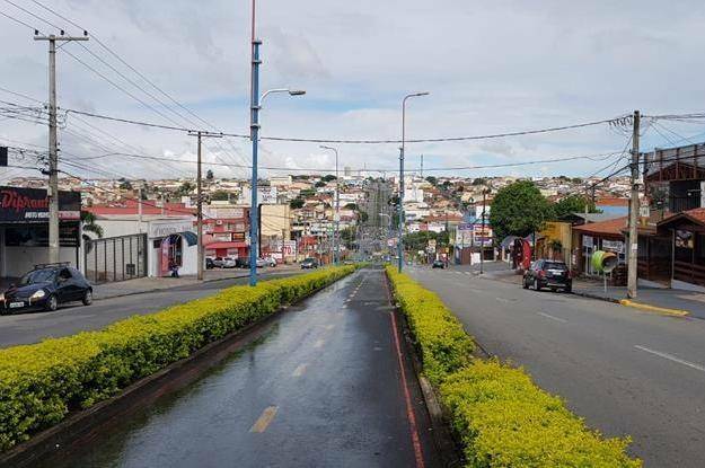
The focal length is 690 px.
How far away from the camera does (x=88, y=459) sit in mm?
6754

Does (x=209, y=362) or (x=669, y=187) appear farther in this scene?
(x=669, y=187)

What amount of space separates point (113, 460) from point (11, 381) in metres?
1.23

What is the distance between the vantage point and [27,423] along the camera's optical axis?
676 cm

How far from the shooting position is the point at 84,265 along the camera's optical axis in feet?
144

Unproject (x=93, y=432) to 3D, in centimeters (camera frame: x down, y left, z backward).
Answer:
(221, 288, -771)

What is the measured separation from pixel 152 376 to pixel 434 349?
13.7 ft

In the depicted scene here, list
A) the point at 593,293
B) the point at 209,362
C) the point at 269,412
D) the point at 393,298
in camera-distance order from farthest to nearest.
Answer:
1. the point at 593,293
2. the point at 393,298
3. the point at 209,362
4. the point at 269,412

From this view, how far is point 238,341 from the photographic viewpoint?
15227 millimetres

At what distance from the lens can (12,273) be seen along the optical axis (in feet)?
135

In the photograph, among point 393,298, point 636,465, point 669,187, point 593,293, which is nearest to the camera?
point 636,465

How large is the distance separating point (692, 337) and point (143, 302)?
19.6 m

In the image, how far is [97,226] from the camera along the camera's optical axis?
152 ft

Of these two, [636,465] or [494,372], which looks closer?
[636,465]

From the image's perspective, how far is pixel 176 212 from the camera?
257 feet

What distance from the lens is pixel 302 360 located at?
12.9 meters

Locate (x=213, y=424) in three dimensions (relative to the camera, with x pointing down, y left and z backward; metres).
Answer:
(2.21, 1.60, -8.02)

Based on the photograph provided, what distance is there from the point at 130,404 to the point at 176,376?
1.96 meters

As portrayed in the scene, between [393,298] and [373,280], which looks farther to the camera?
[373,280]

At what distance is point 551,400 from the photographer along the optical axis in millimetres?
5980

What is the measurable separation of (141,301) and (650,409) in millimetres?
22984

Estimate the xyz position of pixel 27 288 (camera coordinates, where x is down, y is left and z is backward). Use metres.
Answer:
(1.90, 11.41, -24.36)

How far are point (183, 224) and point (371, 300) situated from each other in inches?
1478
